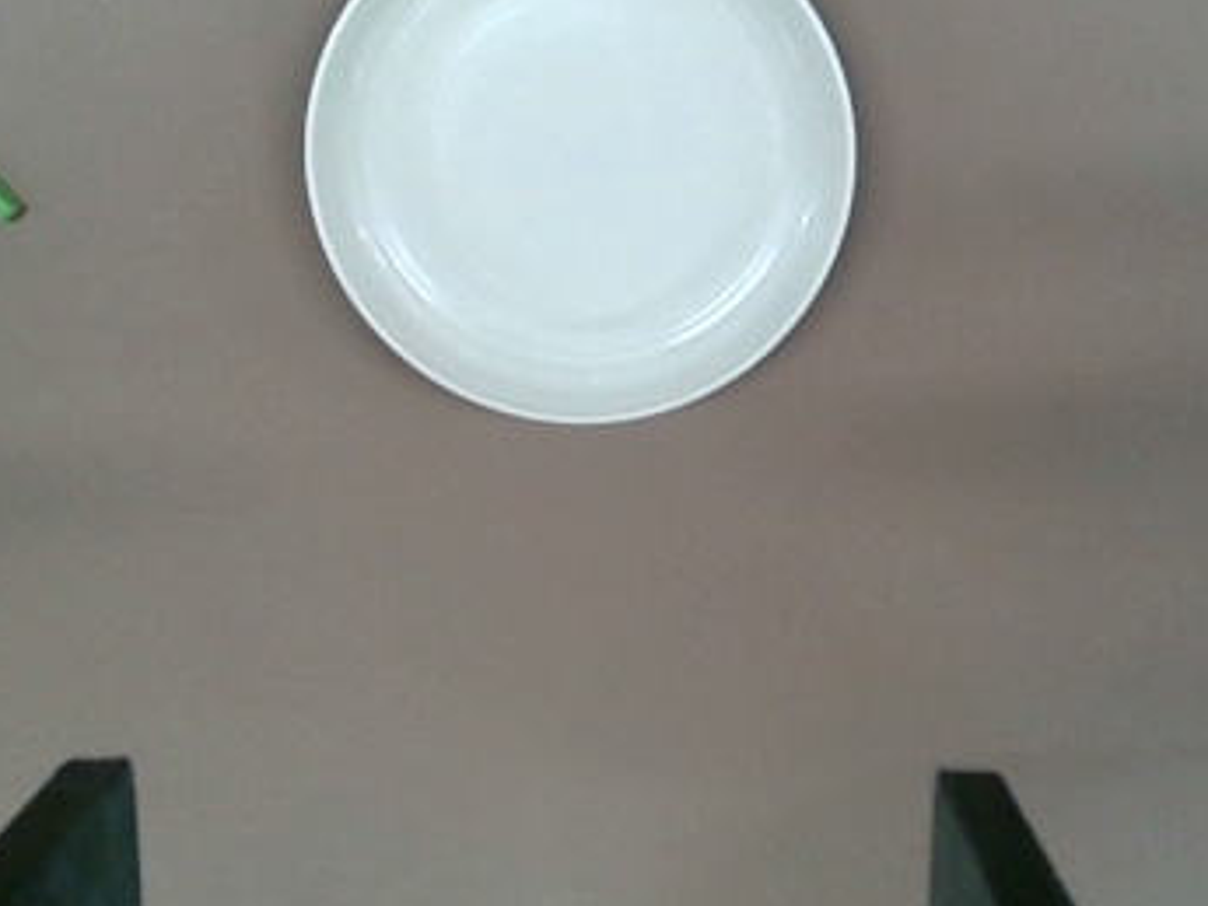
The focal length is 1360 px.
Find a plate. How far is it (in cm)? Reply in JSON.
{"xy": [582, 106], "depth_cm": 50.5}
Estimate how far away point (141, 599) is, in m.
0.564
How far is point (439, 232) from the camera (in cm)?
51.7
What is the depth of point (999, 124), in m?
0.508
